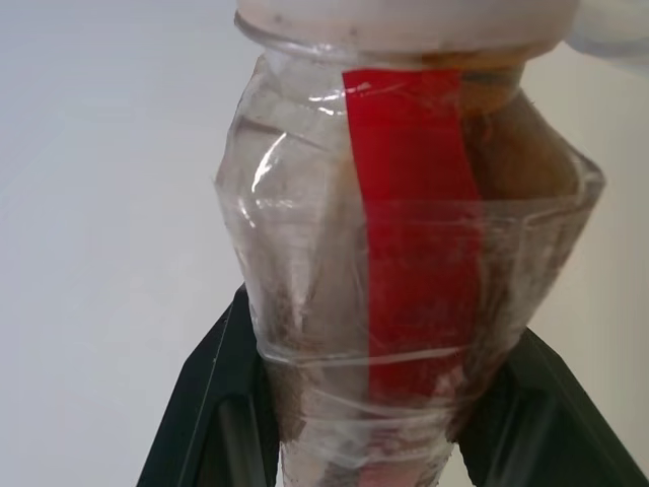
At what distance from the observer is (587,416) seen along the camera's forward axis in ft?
0.20

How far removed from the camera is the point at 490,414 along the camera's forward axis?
6.8 centimetres

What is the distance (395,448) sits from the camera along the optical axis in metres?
0.07

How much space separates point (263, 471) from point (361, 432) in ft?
0.06

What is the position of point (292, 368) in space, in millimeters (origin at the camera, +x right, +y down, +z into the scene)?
(-5, 19, 64)

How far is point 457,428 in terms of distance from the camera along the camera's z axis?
0.234 ft

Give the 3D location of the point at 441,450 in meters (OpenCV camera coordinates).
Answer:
(0.021, 0.037, 0.073)

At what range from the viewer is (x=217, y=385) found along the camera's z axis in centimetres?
6.1

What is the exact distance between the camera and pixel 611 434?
62 mm

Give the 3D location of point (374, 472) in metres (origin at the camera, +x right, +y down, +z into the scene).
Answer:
(0.009, 0.040, 0.071)

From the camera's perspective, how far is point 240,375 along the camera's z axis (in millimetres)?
62

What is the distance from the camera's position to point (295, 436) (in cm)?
7.1

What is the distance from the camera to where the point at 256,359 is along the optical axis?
0.210 ft
